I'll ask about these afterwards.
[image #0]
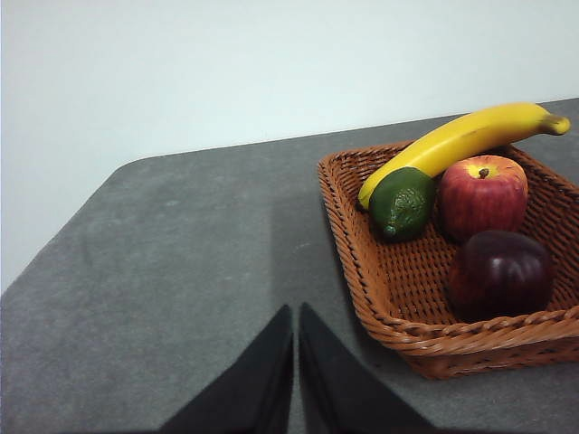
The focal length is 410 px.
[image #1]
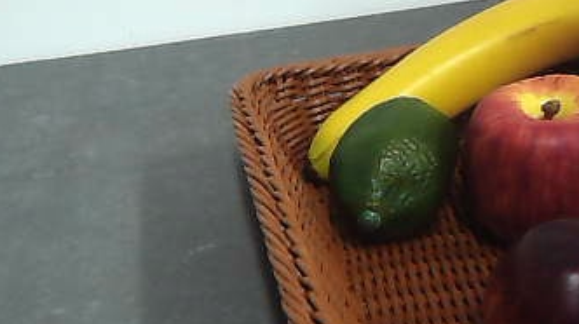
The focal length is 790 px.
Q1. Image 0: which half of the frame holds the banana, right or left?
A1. right

